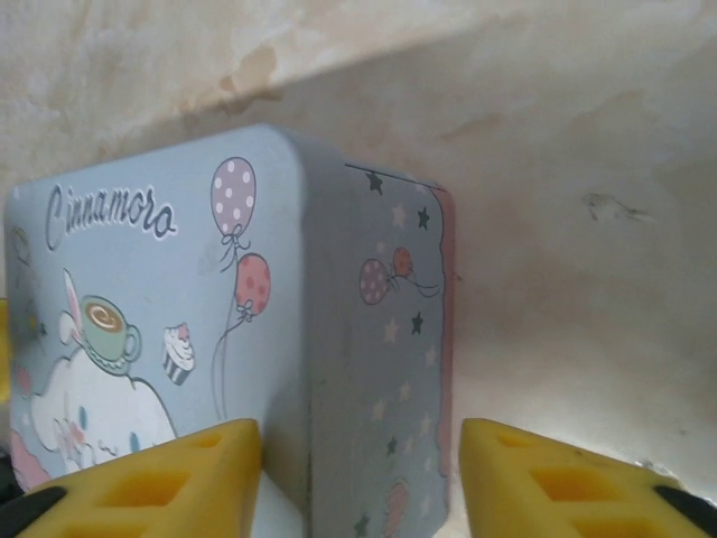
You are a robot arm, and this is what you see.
Measured from the fingertips in the gripper frame, the pastel blue cartoon tin box seen at (252, 274) lies 0.9in left, 1.2in up and 0.6in forward.
